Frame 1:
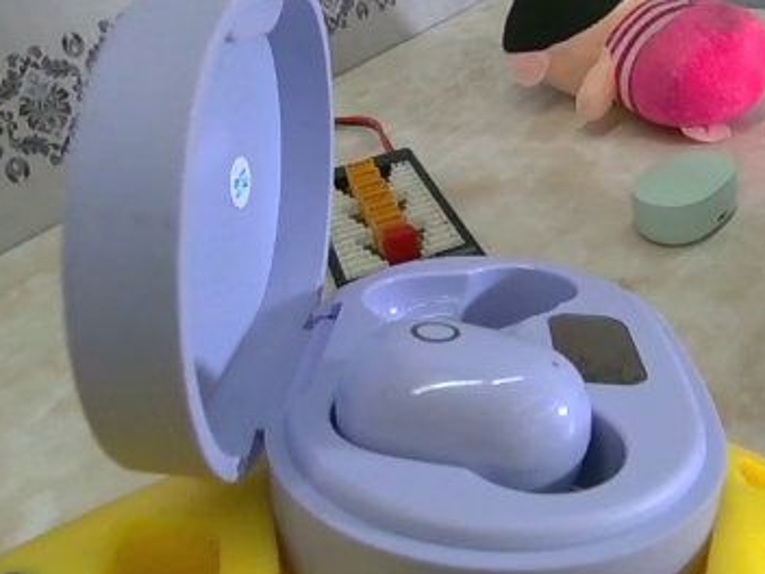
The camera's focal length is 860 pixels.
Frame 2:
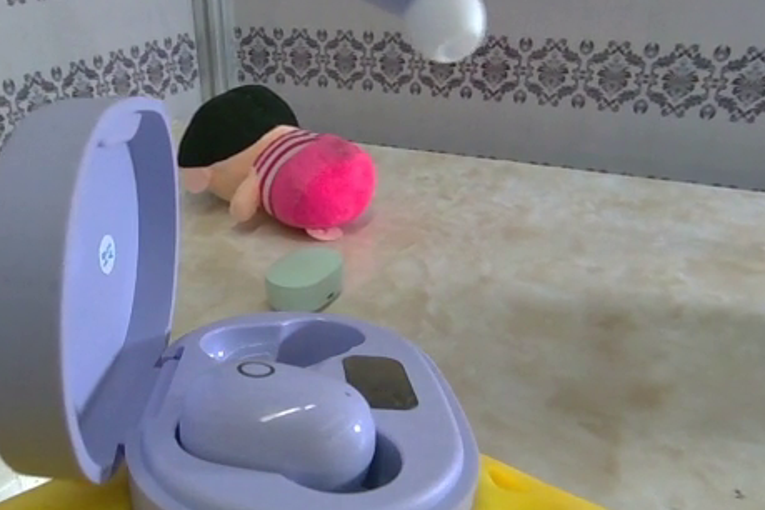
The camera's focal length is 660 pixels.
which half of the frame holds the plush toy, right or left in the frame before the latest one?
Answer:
right
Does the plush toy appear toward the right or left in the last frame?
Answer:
left
